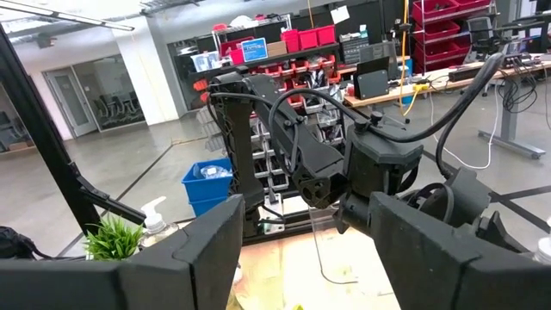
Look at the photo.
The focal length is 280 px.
Question: How far does the surface at (249,61) lie from the point of view of this shot? In metres, please.
Answer: 2.10 m

Question: Estimate depth: the surface at (513,206). In metres, please.
Answer: 1.87 m

Question: Compute the depth of the surface at (251,271) in camera coordinates. In metres, please.
Answer: 0.60 m

Question: What is the Euclidean distance between the surface at (385,95) and the surface at (327,259)? In metres, please.
Answer: 1.90 m

